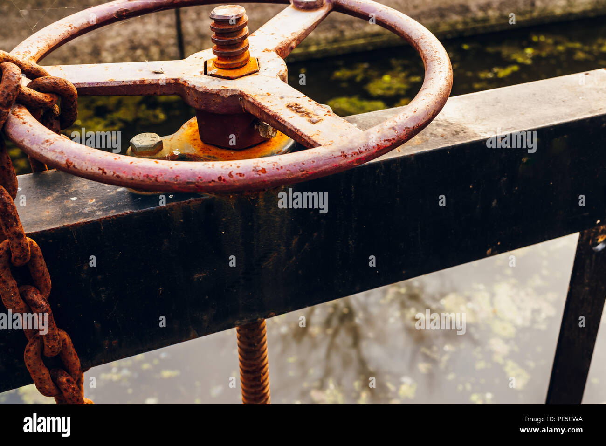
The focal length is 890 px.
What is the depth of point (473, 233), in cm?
106.0
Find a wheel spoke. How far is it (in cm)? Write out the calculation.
Pixel: (123, 78)
Endpoints: (50, 74), (181, 78)
Apparent span = sqrt((181 - 50)**2 + (78 - 74)**2) = 131 px
Real span ~ 13.5 cm
Distance = focal length * real span / apparent span = 890 * 13.5 / 131 = 91.7 cm
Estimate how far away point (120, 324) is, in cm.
93.6
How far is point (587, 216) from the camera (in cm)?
111.9
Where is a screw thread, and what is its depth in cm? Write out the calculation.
Pixel: (254, 363)
Endpoints: (251, 323), (256, 403)
Apparent span = sqrt((256 - 251)**2 + (403 - 323)**2) = 80 px
Real span ~ 10.4 cm
Distance = focal length * real span / apparent span = 890 * 10.4 / 80 = 115.7 cm
